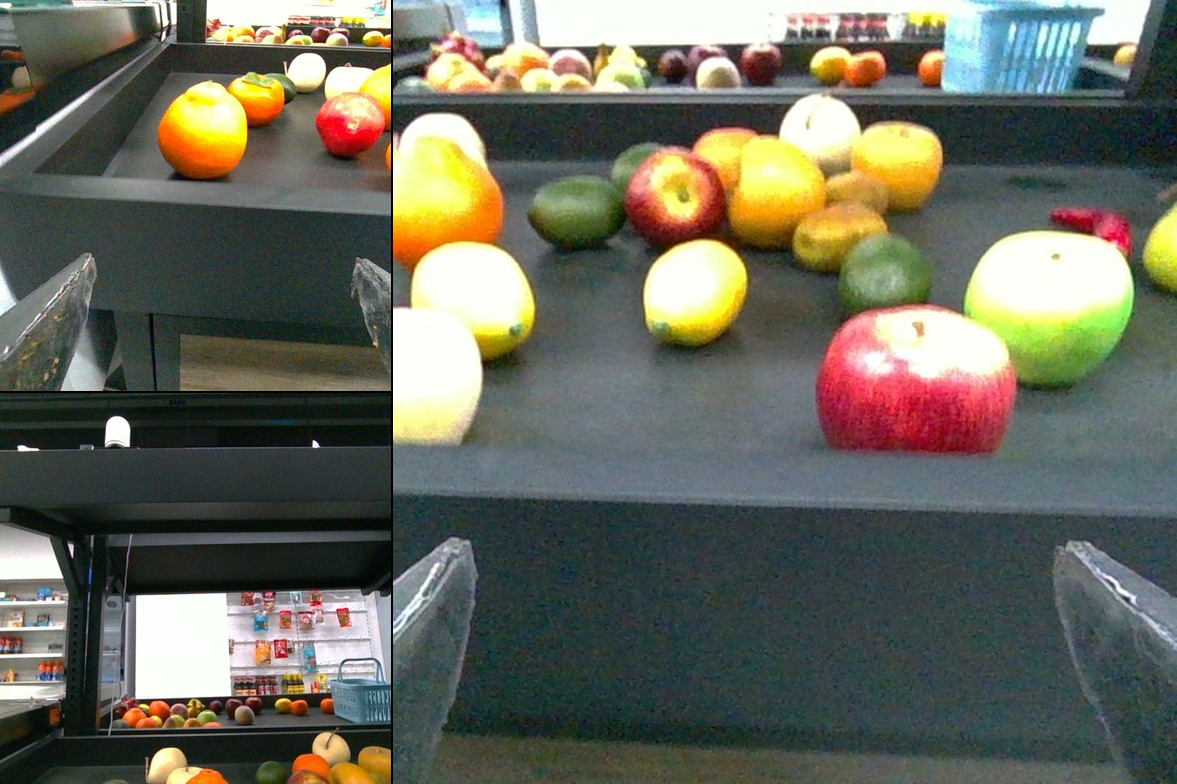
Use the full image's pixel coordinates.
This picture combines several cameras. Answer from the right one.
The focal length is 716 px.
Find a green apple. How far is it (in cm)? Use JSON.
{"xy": [1051, 305], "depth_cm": 35.9}
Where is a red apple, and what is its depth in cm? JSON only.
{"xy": [915, 380], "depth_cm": 27.5}
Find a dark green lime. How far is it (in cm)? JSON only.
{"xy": [886, 274], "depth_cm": 45.3}
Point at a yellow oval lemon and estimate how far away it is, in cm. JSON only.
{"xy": [696, 290], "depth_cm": 42.7}
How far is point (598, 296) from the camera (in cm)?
50.5
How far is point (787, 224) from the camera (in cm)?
56.6
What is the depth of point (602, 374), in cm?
40.8
